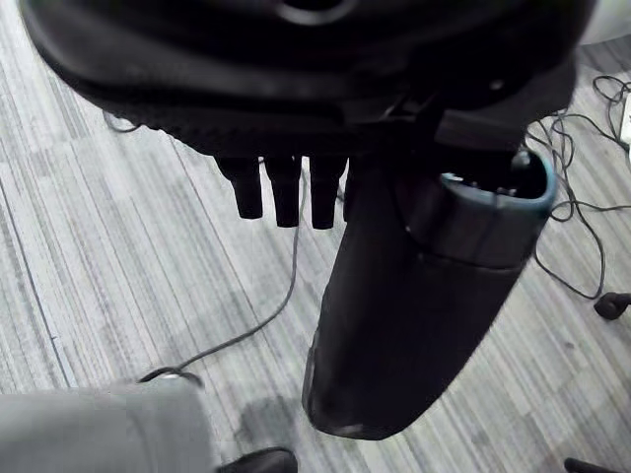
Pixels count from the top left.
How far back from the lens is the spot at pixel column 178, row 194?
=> About 637mm
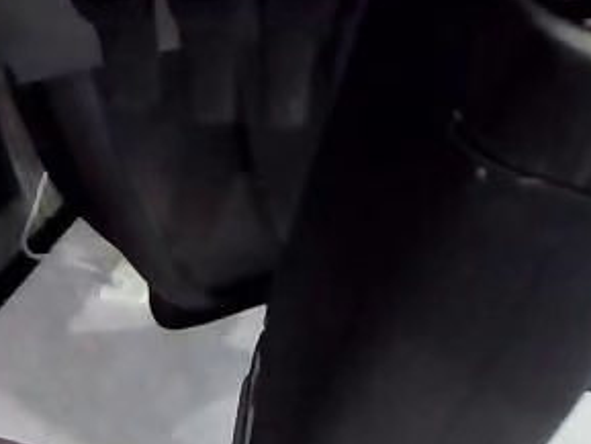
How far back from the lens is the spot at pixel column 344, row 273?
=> About 57mm
